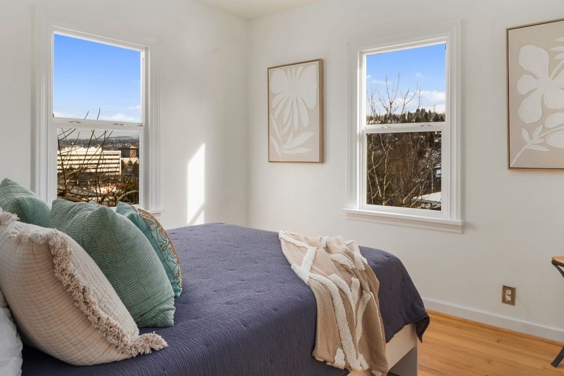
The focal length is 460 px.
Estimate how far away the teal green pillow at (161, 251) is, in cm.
166.7
